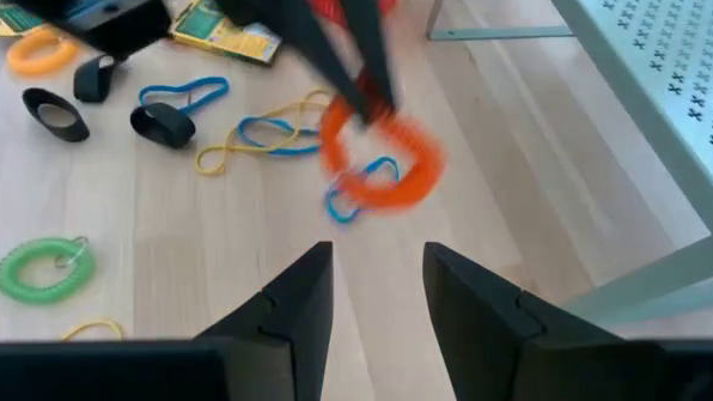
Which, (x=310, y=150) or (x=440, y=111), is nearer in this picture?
(x=310, y=150)

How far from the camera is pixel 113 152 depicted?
11.70 inches

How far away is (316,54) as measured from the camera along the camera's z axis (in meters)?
0.14

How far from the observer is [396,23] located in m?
0.42

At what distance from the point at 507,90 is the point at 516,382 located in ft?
1.25

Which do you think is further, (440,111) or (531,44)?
(531,44)

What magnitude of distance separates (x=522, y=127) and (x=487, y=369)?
1.128ft

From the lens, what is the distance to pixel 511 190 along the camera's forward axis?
33.3 centimetres

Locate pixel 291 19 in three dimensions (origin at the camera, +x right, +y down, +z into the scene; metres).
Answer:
(-0.023, -0.063, 0.133)

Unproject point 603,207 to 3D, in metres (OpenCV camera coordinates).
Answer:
(0.213, 0.006, 0.339)

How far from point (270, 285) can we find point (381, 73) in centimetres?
8.9

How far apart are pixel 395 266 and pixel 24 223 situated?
262 millimetres

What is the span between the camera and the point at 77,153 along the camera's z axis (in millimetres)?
292

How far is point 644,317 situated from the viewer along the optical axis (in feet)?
0.96

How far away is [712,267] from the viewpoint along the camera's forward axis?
0.17 m

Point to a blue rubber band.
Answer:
(181, 96)

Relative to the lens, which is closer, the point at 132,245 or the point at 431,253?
the point at 431,253

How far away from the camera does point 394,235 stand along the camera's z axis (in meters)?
0.30
